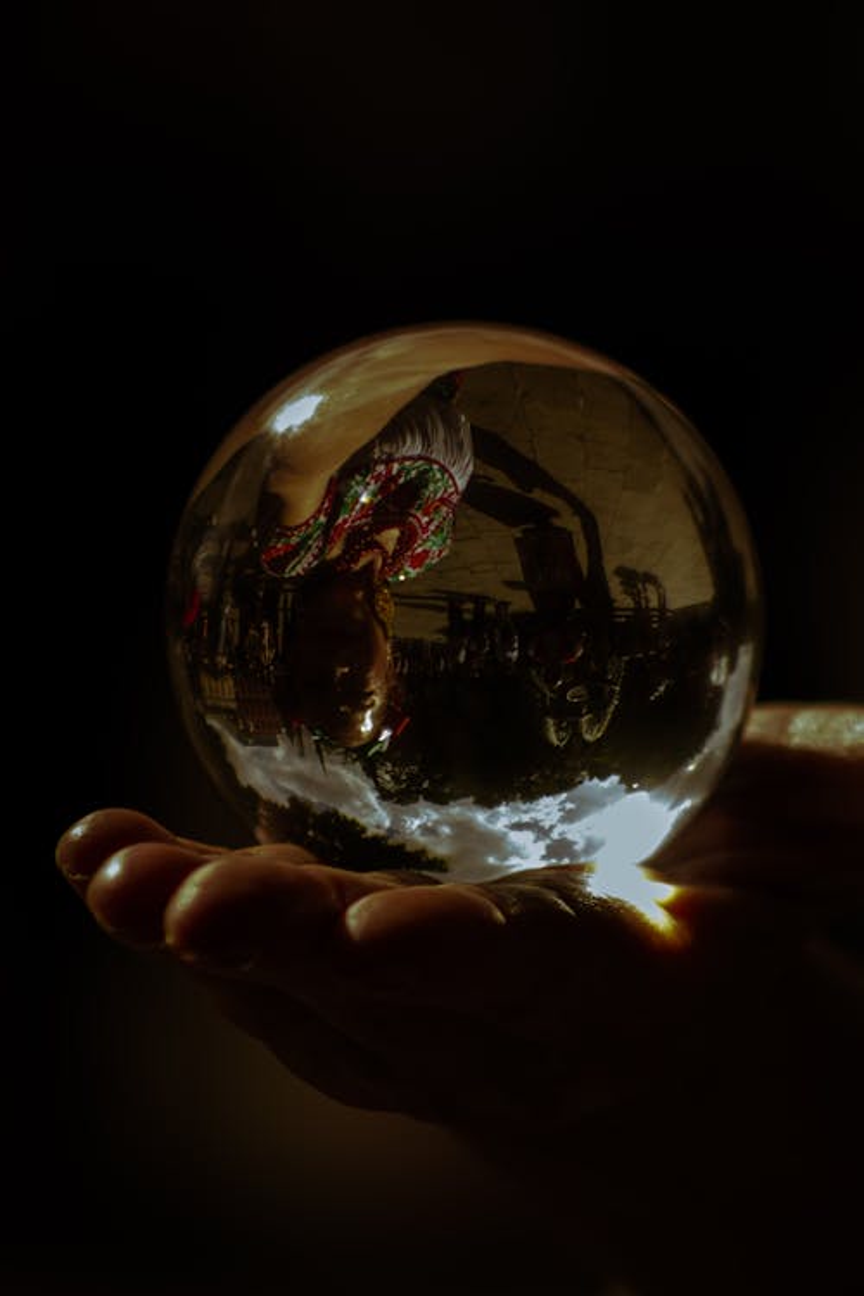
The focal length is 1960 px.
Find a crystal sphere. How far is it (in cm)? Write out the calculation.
Position in the image: (463, 609)
Opposite edges: (173, 583), (759, 635)
Apparent size = sqrt((759 - 173)**2 + (635 - 583)**2) = 588 px
Real size ~ 8.0 cm
Depth = focal length * real size / apparent size = 1960 * 8.0 / 588 = 26.7 cm
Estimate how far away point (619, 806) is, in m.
0.274
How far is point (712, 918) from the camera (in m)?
0.288
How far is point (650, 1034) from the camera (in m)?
0.268
